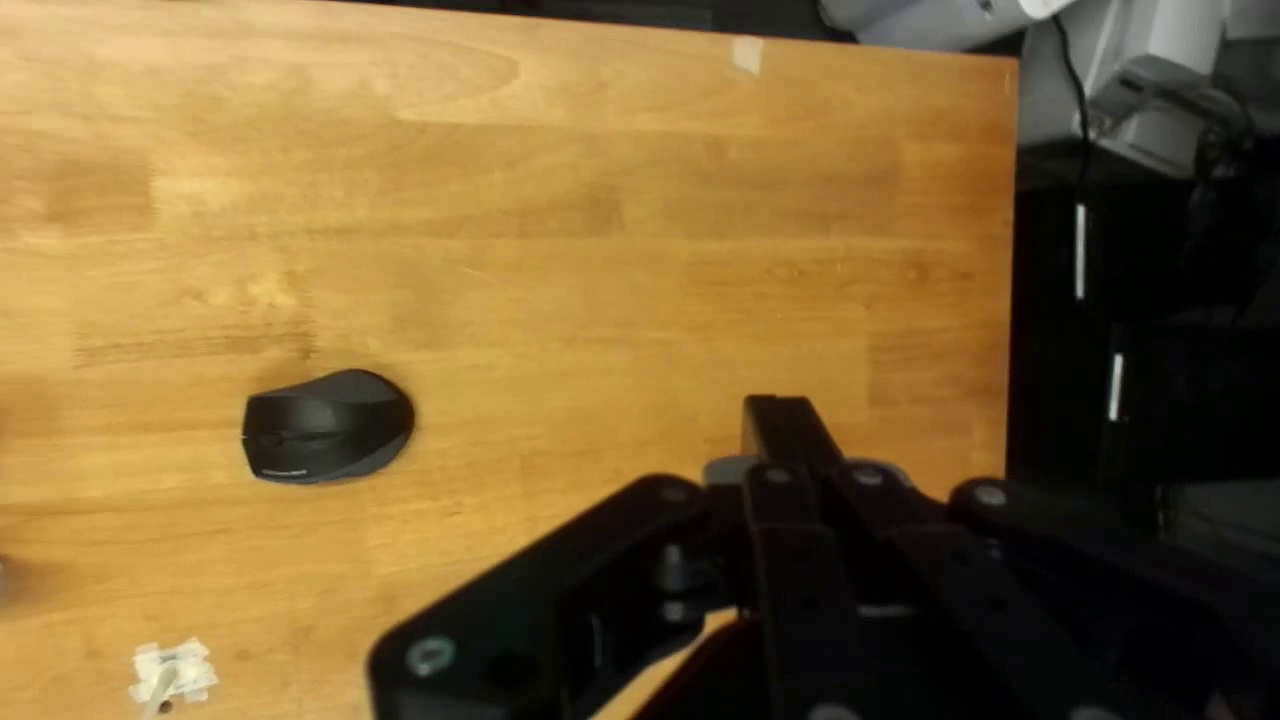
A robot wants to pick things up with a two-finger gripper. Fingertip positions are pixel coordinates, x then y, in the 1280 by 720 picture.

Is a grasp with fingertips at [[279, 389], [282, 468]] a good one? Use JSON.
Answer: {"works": false, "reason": "too_narrow"}

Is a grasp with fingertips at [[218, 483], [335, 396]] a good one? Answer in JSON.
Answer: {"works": false, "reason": "finger_hits_object"}

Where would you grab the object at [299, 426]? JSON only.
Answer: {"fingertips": [[325, 356], [339, 487]]}

